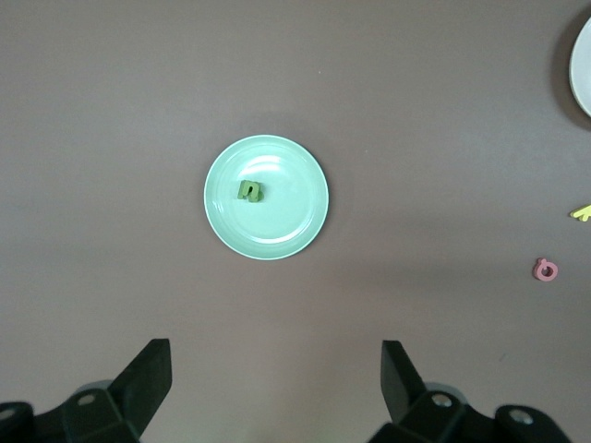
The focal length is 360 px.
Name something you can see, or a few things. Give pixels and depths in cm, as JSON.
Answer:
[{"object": "green plate", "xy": [295, 221], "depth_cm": 59.4}]

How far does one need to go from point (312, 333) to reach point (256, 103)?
0.40 m

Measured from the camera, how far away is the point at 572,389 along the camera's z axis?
24.27 inches

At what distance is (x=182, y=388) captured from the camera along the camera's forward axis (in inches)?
25.87

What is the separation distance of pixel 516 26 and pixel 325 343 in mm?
587

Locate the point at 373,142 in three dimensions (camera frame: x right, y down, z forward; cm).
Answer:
(12.0, -13.2, 57.1)

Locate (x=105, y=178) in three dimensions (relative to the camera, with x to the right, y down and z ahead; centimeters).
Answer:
(-32.7, -8.0, 60.4)

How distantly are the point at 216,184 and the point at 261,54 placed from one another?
21.6cm

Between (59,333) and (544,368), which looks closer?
(544,368)

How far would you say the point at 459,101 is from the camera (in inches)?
21.83

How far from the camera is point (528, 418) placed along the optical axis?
94 millimetres

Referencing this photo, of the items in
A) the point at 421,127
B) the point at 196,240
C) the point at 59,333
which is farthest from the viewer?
the point at 59,333

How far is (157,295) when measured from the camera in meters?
0.63

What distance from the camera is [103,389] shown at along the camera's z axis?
0.11m

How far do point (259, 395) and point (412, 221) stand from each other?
0.41 meters

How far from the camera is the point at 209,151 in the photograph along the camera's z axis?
1.930ft

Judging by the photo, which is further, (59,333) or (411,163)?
(59,333)

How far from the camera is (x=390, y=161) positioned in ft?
1.88
